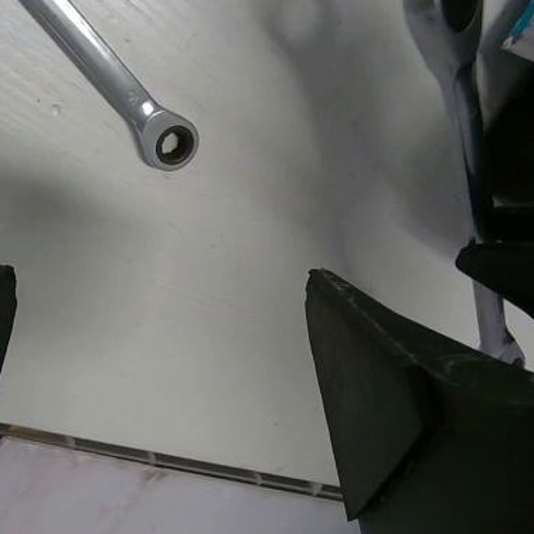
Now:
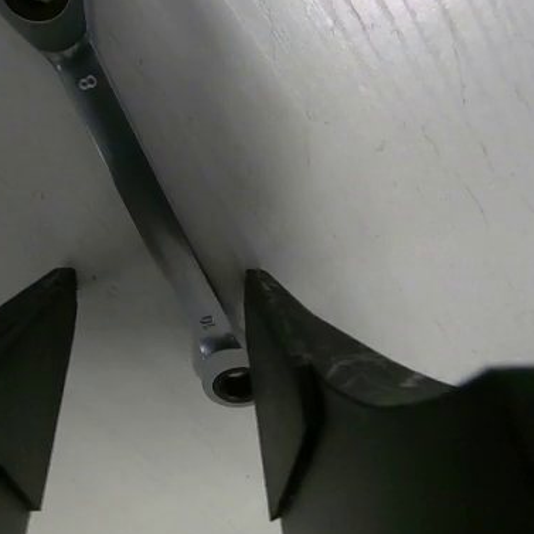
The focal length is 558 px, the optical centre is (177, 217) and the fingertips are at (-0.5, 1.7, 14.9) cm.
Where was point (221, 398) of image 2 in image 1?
[164, 163]
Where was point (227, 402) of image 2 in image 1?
[169, 163]
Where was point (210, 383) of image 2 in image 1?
[152, 149]
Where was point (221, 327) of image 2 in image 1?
[142, 97]
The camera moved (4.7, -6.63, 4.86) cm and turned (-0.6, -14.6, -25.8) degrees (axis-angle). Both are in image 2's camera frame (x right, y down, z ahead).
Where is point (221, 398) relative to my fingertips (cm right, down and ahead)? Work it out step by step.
Match in image 1: (164, 163)
Lens distortion: small
With the camera's turn undone = (164, 163) rotated by (0.6, 14.6, 25.8) degrees = (331, 188)
Parallax in y = 188 − 398 = -210 px
Pixels from centre = 188 − 217 = -29 px
Depth = (focal length × move down − pixels from centre × move ahead) / parallax = (558 × (-6.63) − (-29) × 4.86) / (-210) = (-3699.54 − (-140.94)) / (-210) = -3558.6 / (-210) = 16.9 cm
Right of the camera = (x − centre x) × depth / focal length = (221 − 177) × 16.9 / 558 = 1.3 cm
Down from the camera = (y − centre y) × depth / focal length = (398 − 217) × 16.9 / 558 = 5.5 cm
From the fingertips = (right, down, depth) − fingertips = (1.3, 5.5, 16.9) − (-0.5, 1.7, 14.9) = (1.8, 3.8, 2.0) cm
Would the fingertips close on that exact spot? no
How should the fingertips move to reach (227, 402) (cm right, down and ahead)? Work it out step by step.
Match in image 1: (169, 163)
Lens distortion: small
With the camera's turn undone = (169, 163) rotated by (0.6, 14.6, 25.8) degrees = (336, 190)
Parallax in y = 190 − 402 = -212 px
Pixels from centre = 190 − 217 = -27 px
Depth = (focal length × move down − pixels from centre × move ahead) / parallax = (558 × (-6.63) − (-27) × 4.86) / (-212) = (-3699.54 − (-131.22)) / (-212) = -3568.32 / (-212) = 16.8 cm
Right of the camera = (x − centre x) × depth / focal length = (227 − 177) × 16.8 / 558 = 1.5 cm
Down from the camera = (y − centre y) × depth / focal length = (402 − 217) × 16.8 / 558 = 5.6 cm
From the fingertips = (right, down, depth) − fingertips = (1.5, 5.6, 16.8) − (-0.5, 1.7, 14.9) = (2.0, 3.9, 1.9) cm
Would the fingertips close on that exact spot? no
